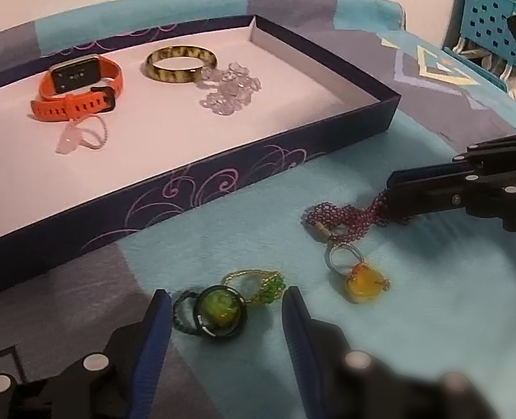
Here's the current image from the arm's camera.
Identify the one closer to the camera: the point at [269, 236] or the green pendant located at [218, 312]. The green pendant located at [218, 312]
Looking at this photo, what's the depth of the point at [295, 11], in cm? About 42.0 cm
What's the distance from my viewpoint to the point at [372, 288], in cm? About 14.3 cm
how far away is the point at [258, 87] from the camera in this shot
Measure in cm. About 24.7 cm
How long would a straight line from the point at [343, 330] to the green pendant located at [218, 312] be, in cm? About 5.5 cm
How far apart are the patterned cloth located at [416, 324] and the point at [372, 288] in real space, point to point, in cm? About 3.0 cm
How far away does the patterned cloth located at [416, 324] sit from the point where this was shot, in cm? About 14.1 cm
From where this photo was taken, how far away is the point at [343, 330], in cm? About 13.6 cm
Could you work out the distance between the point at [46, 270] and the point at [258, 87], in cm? About 19.4 cm
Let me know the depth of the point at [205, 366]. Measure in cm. About 11.8 cm
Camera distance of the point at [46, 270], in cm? About 13.0 cm
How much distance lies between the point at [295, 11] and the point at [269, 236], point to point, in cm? About 39.3 cm
